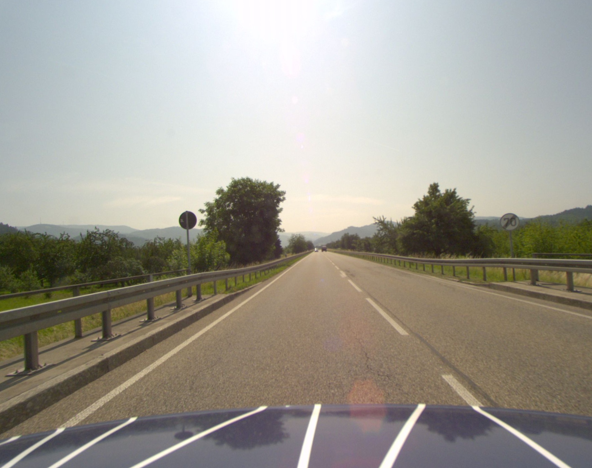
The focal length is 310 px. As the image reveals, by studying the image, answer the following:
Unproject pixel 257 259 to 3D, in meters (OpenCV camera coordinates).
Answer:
(-3.77, 2.59, 31.42)

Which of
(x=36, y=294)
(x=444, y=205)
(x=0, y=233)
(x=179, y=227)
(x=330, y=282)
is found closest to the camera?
(x=179, y=227)

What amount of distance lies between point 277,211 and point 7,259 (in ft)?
142

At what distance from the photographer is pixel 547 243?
115 feet

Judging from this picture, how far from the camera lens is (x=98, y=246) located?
52.0 m

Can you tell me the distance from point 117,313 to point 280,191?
99.5 ft

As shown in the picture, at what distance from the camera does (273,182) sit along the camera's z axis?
35.8 metres

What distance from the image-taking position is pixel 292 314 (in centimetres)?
798

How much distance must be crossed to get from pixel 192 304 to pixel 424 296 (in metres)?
7.54

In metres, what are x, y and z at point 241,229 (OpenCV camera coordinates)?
(-5.84, -0.50, 34.66)

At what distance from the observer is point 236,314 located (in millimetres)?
8488

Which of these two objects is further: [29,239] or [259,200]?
[29,239]

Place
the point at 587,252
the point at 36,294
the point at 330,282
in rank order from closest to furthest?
the point at 330,282, the point at 587,252, the point at 36,294

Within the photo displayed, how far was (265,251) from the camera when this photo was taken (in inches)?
1282

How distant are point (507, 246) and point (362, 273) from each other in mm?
34403

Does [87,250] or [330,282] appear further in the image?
[87,250]

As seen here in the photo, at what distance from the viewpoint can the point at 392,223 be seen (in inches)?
1568

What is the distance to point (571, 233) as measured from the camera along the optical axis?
3271 cm

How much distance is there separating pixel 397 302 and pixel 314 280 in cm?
718

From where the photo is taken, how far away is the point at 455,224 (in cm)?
2648

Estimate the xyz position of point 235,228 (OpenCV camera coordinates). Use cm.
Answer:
(-699, -62, 3693)

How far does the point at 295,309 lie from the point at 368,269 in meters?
16.8

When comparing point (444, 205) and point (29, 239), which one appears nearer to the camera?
point (444, 205)
